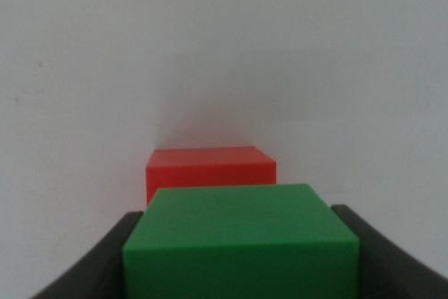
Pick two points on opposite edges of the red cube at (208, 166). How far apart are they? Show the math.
Real size ~ 5.4 cm
Endpoints: (145, 177), (270, 157)
Apparent size = sqrt((270 - 145)**2 + (177 - 157)**2) = 127 px
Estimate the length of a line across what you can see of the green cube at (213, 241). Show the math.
Real size ~ 5.2 cm
Endpoints: (127, 241), (358, 241)
Apparent size = 358 - 127 = 231 px
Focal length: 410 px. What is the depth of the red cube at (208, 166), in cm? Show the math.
Distance from the camera = focal length * real size / apparent size = 410 * 5.4 / 127 = 17.4 cm
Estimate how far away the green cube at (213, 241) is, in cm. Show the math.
Distance from the camera = focal length * real size / apparent size = 410 * 5.2 / 231 = 9.2 cm
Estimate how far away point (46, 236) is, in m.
0.19
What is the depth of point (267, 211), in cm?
11.7
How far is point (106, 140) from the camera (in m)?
0.19
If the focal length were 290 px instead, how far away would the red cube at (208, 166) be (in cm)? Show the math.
Distance from the camera = focal length * real size / apparent size = 290 * 5.4 / 127 = 12.3 cm
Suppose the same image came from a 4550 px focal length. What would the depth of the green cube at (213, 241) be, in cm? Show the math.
Distance from the camera = focal length * real size / apparent size = 4550 * 5.2 / 231 = 102.4 cm
